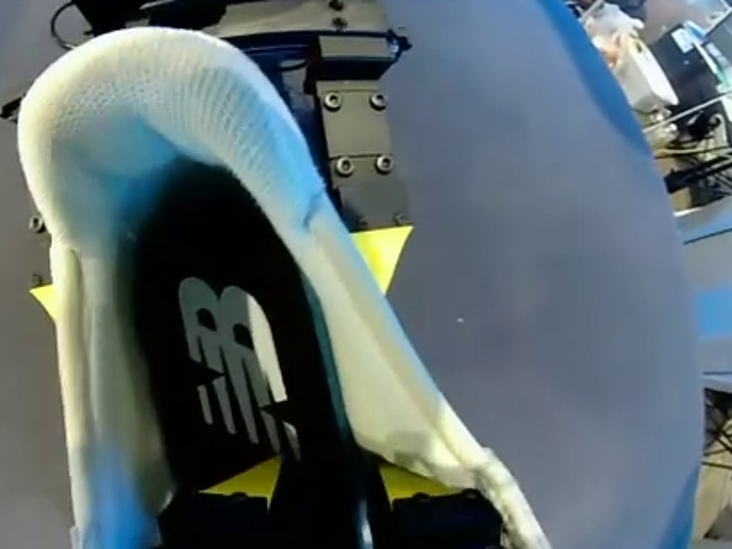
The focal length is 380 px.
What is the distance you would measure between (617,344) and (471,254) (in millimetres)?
119

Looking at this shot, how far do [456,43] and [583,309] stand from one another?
0.183 m

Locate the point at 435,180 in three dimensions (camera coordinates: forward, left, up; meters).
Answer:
(0.182, -0.035, 0.047)

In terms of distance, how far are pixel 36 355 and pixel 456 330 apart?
0.197 metres

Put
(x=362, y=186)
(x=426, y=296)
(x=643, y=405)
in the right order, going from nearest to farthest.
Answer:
(x=362, y=186), (x=426, y=296), (x=643, y=405)

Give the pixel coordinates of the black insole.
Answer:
(221,360)

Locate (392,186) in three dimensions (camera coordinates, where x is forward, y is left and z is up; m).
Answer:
(0.105, -0.008, 0.025)

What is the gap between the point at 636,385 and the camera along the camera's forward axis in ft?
0.639

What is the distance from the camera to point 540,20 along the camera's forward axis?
251mm

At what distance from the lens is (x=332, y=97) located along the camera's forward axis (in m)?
0.102

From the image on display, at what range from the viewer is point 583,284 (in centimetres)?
19.5

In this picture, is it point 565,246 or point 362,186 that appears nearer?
point 362,186

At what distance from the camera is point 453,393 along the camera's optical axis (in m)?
0.162

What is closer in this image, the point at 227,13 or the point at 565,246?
the point at 227,13

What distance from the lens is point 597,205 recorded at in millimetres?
212

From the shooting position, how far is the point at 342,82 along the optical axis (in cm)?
10.3

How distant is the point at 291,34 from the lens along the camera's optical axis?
0.086 m
